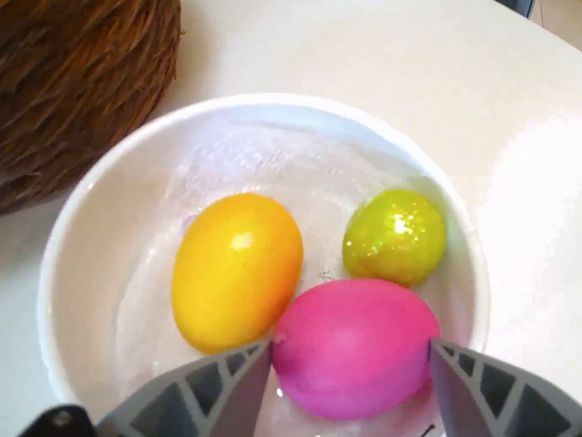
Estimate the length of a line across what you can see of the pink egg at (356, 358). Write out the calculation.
Actual size ≈ 4.1 cm
Edge pixels: (356, 278), (356, 419)
Size in pixels = 419 - 278 = 141 px
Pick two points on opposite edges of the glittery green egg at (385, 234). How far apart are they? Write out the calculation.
Actual size ≈ 3.5 cm
Edge pixels: (347, 227), (446, 245)
Size in pixels = √((446 - 347)² + (245 - 227)²) = 101 px
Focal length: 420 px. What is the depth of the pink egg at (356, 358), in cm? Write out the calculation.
Distance = focal length · actual size / size in pixels = 420 · 4.1 / 141 = 12.2 cm
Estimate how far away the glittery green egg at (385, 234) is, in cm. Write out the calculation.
Distance = focal length · actual size / size in pixels = 420 · 3.5 / 101 = 14.6 cm
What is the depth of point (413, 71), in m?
0.248
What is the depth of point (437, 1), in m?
0.285
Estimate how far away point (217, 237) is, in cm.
13.1
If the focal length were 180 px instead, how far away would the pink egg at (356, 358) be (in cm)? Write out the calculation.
Distance = focal length · actual size / size in pixels = 180 · 4.1 / 141 = 5.2 cm
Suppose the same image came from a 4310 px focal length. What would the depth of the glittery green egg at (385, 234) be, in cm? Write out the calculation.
Distance = focal length · actual size / size in pixels = 4310 · 3.5 / 101 = 149.4 cm
